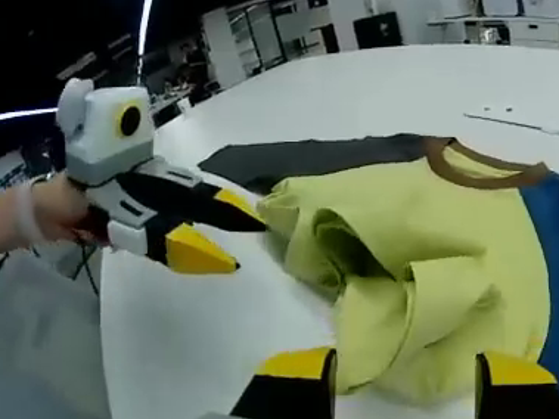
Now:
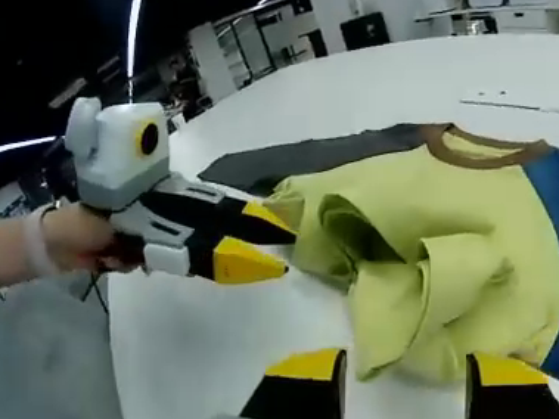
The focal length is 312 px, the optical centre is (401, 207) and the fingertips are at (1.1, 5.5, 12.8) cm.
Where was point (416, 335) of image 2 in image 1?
[397, 354]
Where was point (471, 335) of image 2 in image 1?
[453, 357]
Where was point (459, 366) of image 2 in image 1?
[437, 389]
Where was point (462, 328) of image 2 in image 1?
[445, 349]
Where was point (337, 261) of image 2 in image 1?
[327, 272]
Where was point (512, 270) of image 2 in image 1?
[499, 296]
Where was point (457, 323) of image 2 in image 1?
[440, 344]
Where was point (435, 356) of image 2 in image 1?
[416, 376]
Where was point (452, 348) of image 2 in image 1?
[431, 371]
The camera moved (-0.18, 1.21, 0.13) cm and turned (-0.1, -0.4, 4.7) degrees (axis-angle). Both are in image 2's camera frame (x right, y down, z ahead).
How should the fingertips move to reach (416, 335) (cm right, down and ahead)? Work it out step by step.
In image 1: (397, 354)
Lens distortion: too large to triangulate
Depth ≈ 14.4 cm
Right of the camera ≈ 0.7 cm
Down from the camera ≈ 6.3 cm
Offset = (right, down, depth) - fingertips = (0.7, 6.3, 14.4) - (1.1, 5.5, 12.8) = (-0.4, 0.8, 1.6) cm
Between the fingers? no
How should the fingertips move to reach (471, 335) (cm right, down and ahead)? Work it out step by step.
In image 1: (453, 357)
Lens distortion: too large to triangulate
Depth ≈ 15.2 cm
Right of the camera ≈ 3.7 cm
Down from the camera ≈ 6.8 cm
Offset = (right, down, depth) - fingertips = (3.7, 6.8, 15.2) - (1.1, 5.5, 12.8) = (2.6, 1.3, 2.4) cm
Between the fingers? no
